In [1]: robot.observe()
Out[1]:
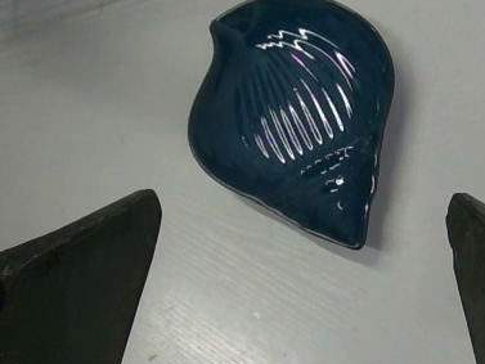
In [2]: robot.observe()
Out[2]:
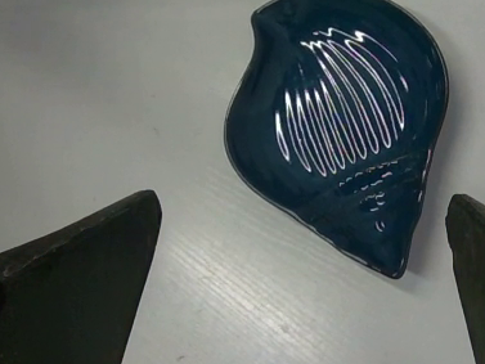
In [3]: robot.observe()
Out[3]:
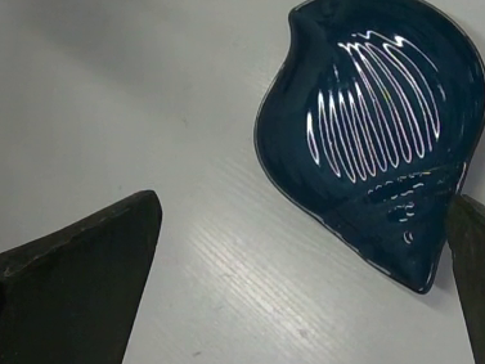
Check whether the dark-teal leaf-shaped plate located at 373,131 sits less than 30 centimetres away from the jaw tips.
yep
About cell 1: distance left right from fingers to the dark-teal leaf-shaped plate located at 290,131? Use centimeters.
left 1.7
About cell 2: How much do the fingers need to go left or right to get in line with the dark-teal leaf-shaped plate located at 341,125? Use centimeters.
right 1.9
